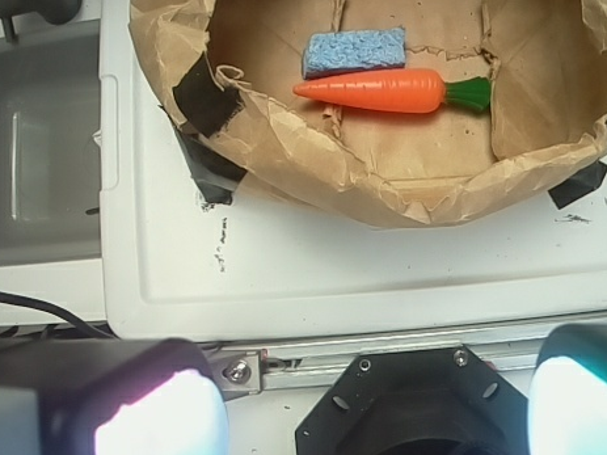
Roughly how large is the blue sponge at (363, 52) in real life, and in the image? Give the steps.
Actual size ≈ 6.7 cm
Opposite edges: (303, 57), (405, 49)
Size in the image = √((405 - 303)² + (57 - 49)²) = 102 px
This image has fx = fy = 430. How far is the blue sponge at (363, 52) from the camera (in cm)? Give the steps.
Depth = focal length × actual size / size in the image = 430 × 6.7 / 102 = 28.2 cm
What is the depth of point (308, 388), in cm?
28.6
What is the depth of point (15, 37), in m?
0.327
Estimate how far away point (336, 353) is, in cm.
28.5
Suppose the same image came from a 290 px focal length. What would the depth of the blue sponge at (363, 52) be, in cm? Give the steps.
Depth = focal length × actual size / size in the image = 290 × 6.7 / 102 = 19.0 cm
